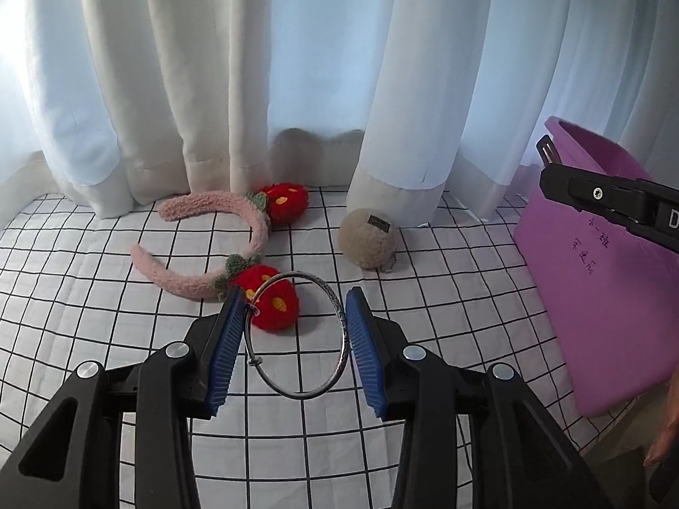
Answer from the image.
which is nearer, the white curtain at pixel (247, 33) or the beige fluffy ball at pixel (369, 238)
The white curtain

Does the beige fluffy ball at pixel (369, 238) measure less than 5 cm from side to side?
Nope

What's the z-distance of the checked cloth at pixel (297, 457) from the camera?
19.1 cm

